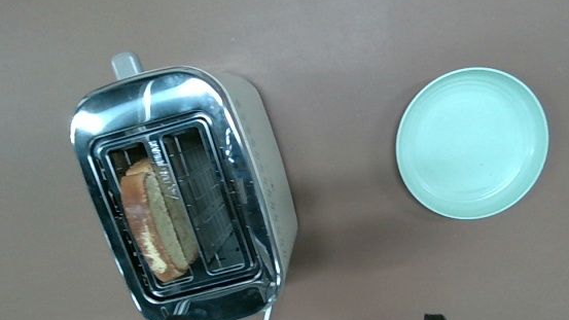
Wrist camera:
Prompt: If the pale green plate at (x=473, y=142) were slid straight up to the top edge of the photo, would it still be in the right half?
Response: yes

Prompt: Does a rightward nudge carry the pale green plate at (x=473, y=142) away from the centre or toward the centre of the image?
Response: away from the centre

